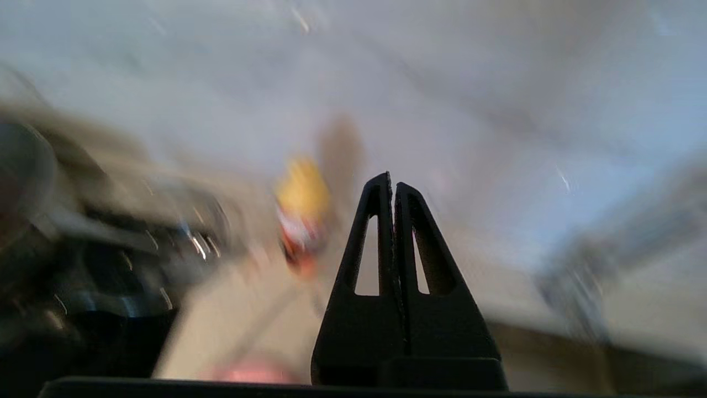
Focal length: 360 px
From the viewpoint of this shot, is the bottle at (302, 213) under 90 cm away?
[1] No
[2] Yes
[2] Yes
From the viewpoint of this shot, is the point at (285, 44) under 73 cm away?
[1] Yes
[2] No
[1] Yes
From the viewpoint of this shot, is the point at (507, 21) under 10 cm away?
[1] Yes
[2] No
[2] No
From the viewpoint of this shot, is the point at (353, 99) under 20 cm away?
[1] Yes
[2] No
[2] No
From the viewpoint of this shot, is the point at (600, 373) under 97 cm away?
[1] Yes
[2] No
[1] Yes
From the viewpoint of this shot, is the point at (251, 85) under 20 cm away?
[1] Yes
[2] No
[2] No
